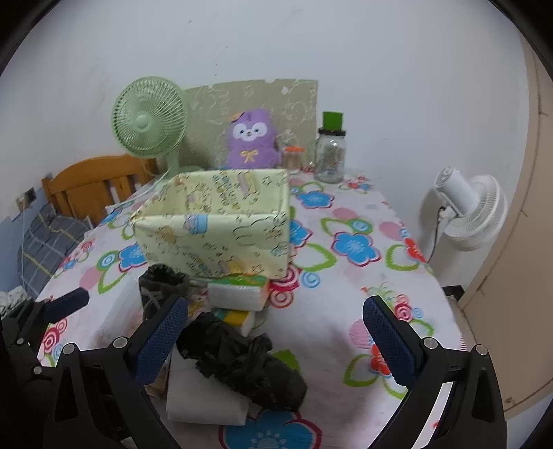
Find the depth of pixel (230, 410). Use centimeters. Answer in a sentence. Pixel (230, 410) is at a depth of 13 centimeters.
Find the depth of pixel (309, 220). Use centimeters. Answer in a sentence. Pixel (309, 220) is at a depth of 39 centimeters.
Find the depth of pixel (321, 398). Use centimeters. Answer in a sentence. Pixel (321, 398) is at a depth of 15 centimeters.
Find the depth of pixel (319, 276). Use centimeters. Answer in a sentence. Pixel (319, 276) is at a depth of 28 centimeters.
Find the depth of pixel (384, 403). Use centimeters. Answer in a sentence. Pixel (384, 403) is at a depth of 13 centimeters.
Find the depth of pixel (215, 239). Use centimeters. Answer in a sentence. Pixel (215, 239) is at a depth of 23 centimeters.
